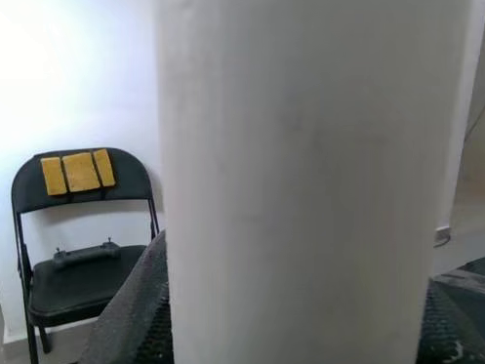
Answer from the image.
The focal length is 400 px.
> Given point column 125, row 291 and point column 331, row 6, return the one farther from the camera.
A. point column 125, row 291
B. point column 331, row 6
A. point column 125, row 291
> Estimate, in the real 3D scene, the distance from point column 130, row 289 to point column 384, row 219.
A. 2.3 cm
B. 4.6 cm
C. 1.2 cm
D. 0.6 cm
B. 4.6 cm
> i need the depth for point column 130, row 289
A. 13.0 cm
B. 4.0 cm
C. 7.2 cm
C. 7.2 cm
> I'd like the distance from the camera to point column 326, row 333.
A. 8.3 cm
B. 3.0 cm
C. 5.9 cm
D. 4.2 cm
C. 5.9 cm
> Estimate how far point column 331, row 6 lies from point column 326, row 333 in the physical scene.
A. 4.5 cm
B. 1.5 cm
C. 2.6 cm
A. 4.5 cm
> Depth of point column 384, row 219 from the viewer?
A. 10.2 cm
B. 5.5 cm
B. 5.5 cm
